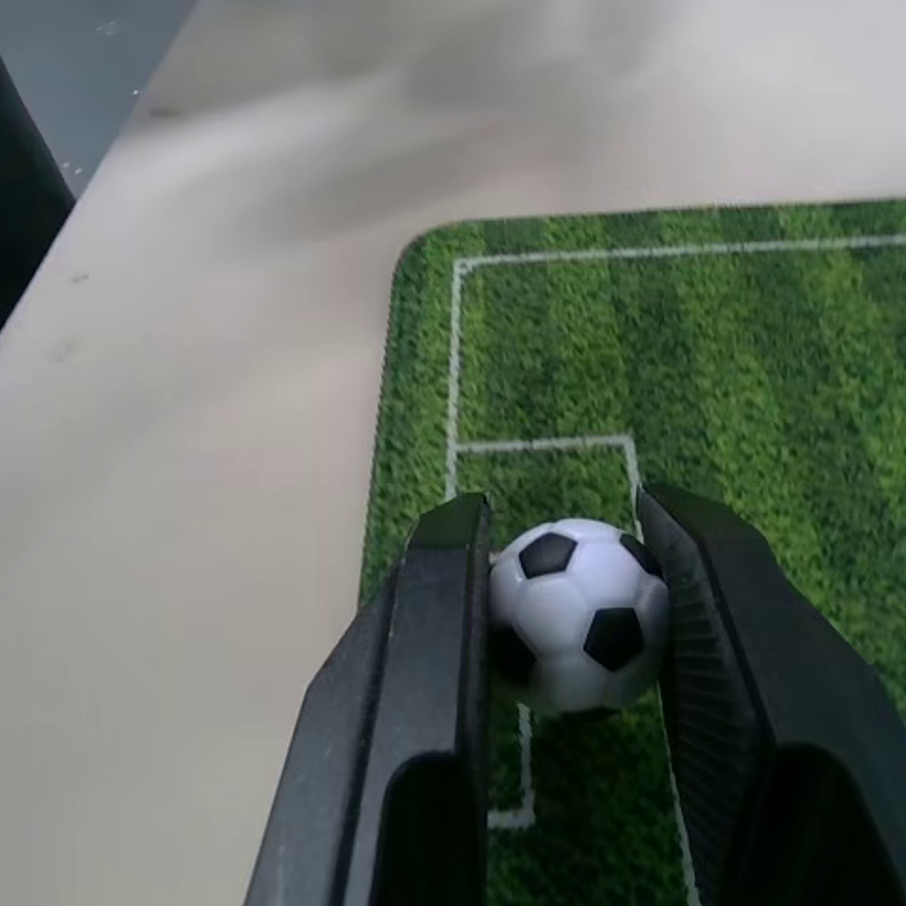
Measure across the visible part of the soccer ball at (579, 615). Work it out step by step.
Real span ≈ 2.2 cm
Edge pixels: (579, 520), (579, 712)
Span in the image = 712 - 520 = 192 px
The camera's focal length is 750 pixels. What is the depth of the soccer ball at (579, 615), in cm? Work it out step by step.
Depth = focal length × real span / span in the image = 750 × 2.2 / 192 = 8.6 cm
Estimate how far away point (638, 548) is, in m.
0.089
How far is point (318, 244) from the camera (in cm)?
17.3
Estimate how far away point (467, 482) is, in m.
0.126
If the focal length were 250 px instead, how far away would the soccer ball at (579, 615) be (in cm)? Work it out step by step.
Depth = focal length × real span / span in the image = 250 × 2.2 / 192 = 2.9 cm
